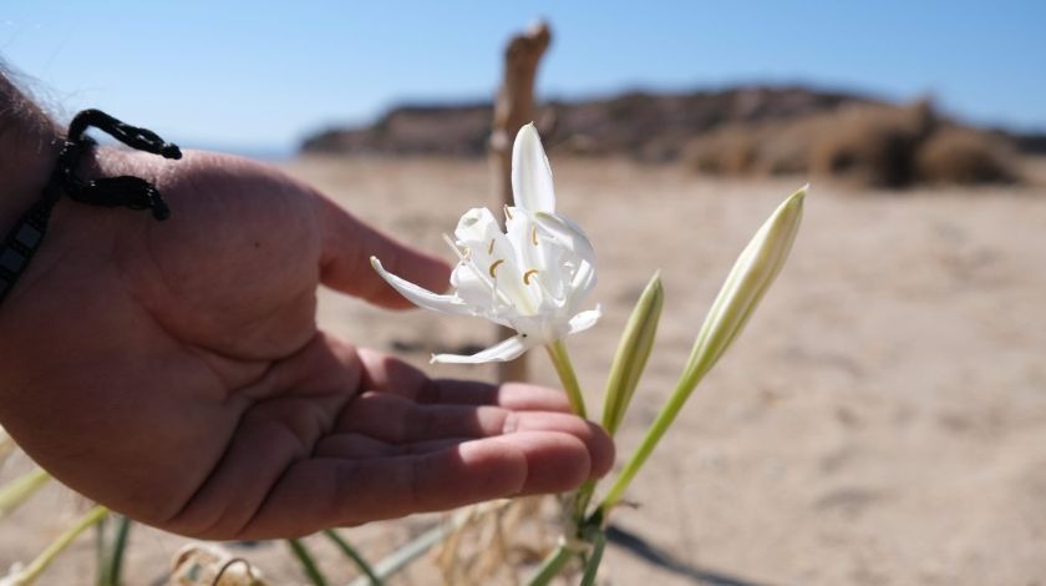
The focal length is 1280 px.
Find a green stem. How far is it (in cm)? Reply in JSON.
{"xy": [645, 448], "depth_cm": 38.2}
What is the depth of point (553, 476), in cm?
37.4
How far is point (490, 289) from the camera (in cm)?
37.1
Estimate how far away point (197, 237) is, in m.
0.413
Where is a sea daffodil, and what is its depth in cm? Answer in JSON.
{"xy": [516, 266], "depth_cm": 37.1}
